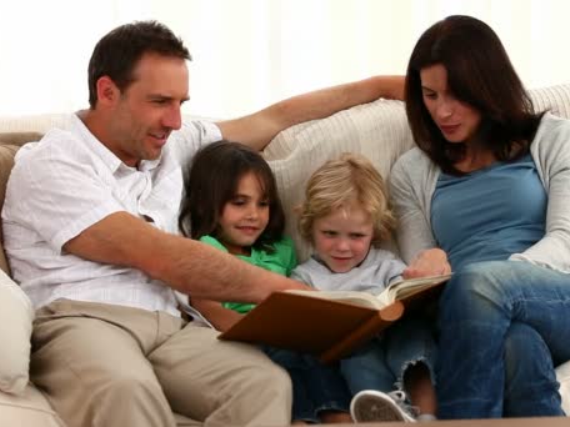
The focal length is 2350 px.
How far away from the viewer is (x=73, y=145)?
15.9 feet

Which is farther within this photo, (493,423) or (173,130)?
(173,130)

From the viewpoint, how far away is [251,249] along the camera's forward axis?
5.38 metres

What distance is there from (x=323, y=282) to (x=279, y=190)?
469 millimetres

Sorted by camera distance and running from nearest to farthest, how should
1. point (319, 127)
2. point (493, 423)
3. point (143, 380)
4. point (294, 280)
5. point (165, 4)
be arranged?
point (493, 423), point (143, 380), point (294, 280), point (319, 127), point (165, 4)

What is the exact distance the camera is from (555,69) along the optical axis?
8575mm

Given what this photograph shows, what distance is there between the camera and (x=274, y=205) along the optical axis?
5489 millimetres

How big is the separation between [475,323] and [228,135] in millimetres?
1549

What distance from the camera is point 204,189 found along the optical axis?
5.29 meters

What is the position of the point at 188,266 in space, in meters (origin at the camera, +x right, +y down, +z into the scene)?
(-0.19, 0.10, 4.56)

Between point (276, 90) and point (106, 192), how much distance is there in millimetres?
3794

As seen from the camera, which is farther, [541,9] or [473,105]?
[541,9]

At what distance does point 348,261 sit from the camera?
17.3 feet

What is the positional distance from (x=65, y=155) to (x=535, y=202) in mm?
1112

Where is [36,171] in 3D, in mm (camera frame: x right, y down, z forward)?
(-496, -84, 4697)

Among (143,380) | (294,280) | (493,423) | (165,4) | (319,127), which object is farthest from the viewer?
(165,4)

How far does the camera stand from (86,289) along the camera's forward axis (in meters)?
4.66

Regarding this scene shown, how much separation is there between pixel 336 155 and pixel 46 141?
103 centimetres

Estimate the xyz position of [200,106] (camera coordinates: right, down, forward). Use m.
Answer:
(-0.30, -0.38, 8.42)

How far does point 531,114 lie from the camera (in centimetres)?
545

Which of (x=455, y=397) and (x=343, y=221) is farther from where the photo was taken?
(x=343, y=221)

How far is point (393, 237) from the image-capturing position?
5.51 meters

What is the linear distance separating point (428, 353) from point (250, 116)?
1.48 meters
